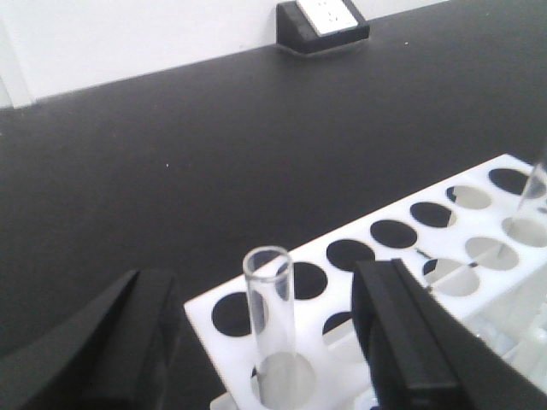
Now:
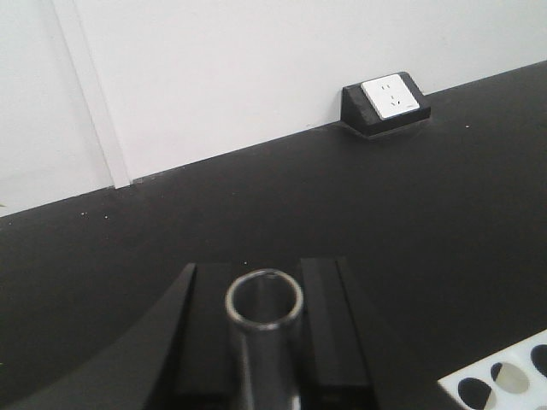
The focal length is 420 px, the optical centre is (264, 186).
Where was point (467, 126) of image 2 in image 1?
[405, 43]
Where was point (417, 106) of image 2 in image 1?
[355, 23]
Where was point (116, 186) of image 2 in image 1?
[15, 104]
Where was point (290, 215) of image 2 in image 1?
[219, 123]
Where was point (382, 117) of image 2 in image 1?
[319, 33]
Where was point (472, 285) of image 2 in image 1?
[415, 170]
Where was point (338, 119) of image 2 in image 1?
[274, 41]
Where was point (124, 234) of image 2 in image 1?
[20, 148]
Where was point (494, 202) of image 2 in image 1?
[435, 101]
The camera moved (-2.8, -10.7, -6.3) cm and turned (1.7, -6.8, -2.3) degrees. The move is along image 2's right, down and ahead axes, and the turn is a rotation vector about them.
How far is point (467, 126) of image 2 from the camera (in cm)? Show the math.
Match in image 1: (405, 43)
Lens distortion: small
With the camera's turn undone = (405, 43) rotated by (-1.7, 6.8, 2.3) degrees = (467, 57)
Parallax in y = 57 - 126 = -69 px
Pixels from centre = 57 - 186 = -129 px
Depth = (focal length · move down - pixels from centre · move ahead) / parallax = (420 · (-10.7) - (-129) · (-6.3)) / (-69) = (-4494 - 812.7) / (-69) = -5306.7 / (-69) = 76.9 cm
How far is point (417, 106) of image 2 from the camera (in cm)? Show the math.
Match in image 1: (355, 23)
Lens distortion: small
With the camera's turn undone = (355, 23) rotated by (-1.7, 6.8, 2.3) degrees = (414, 37)
Parallax in y = 37 - 106 = -69 px
Pixels from centre = 37 - 186 = -149 px
Depth = (focal length · move down - pixels from centre · move ahead) / parallax = (420 · (-10.7) - (-149) · (-6.3)) / (-69) = (-4494 - 938.7) / (-69) = -5432.7 / (-69) = 78.7 cm
